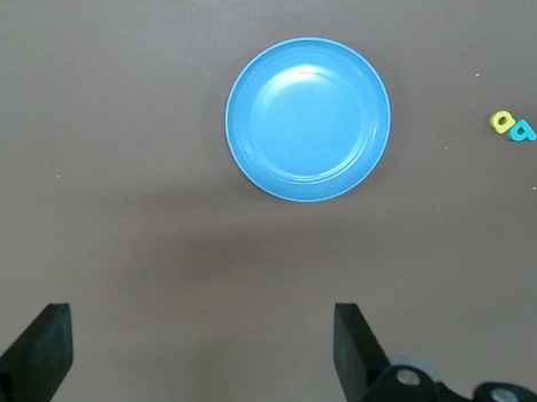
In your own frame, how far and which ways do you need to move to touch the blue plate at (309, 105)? Right: 4.1in, then up: 3.0in, then forward: 15.4in.
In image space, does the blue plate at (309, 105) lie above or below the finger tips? Above.
